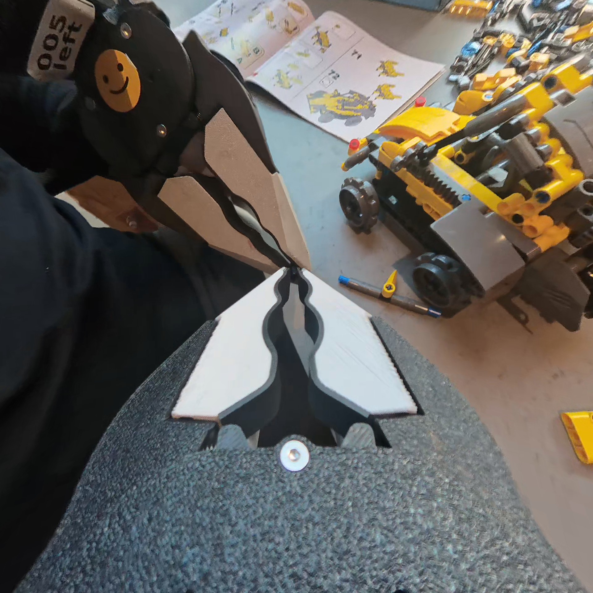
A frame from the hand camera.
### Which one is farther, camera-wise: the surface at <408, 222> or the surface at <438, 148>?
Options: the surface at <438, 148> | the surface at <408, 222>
the surface at <408, 222>

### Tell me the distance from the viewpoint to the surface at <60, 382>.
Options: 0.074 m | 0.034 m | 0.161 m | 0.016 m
0.161 m

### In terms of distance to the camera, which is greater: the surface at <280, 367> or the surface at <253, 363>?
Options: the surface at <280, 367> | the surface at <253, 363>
the surface at <280, 367>

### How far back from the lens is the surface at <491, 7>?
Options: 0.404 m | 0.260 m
0.260 m

